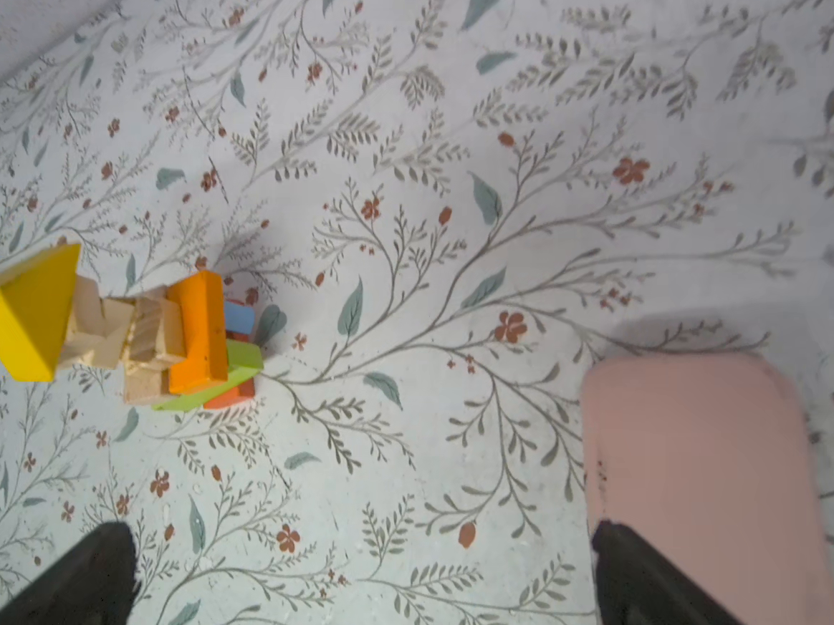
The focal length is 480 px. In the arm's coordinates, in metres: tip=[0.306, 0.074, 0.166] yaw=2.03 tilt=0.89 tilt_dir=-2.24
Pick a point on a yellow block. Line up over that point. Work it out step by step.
Yellow block: at (19, 303)
Where the gripper would land: (513, 489)
Offset right in the picture ≈ -0.158 m
Offset up in the picture ≈ 0.069 m
Picture right, in the arm's axes = (cos(yaw), sin(yaw)) = (cos(2.03), sin(2.03)) = (-0.443, 0.896)
Picture up, in the arm's axes = (-sin(yaw), cos(yaw)) = (-0.896, -0.443)
Move = offset right × picture right + offset up × picture up = -0.158 × (-0.443, 0.896) + 0.069 × (-0.896, -0.443) = (0.008, -0.172) m
New position = tip + move = (0.306, 0.074) + (0.008, -0.172) = (0.314, -0.098) m
Distance to move = √(0.008² + (-0.172)²) = 0.172 m
Lined up already (within 0.02 m)? 0.172 ≥ 0.02, so no
